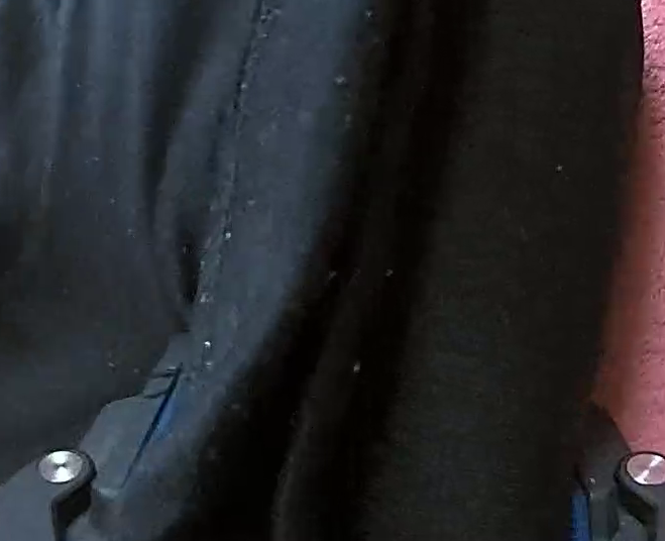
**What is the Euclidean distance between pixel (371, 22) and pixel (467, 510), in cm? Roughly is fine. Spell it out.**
six centimetres

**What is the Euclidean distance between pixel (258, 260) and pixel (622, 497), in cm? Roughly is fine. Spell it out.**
six centimetres

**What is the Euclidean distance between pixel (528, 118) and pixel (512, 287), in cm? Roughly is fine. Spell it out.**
two centimetres

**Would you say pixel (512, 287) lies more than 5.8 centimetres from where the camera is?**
yes

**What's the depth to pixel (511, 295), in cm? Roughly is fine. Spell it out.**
eight centimetres

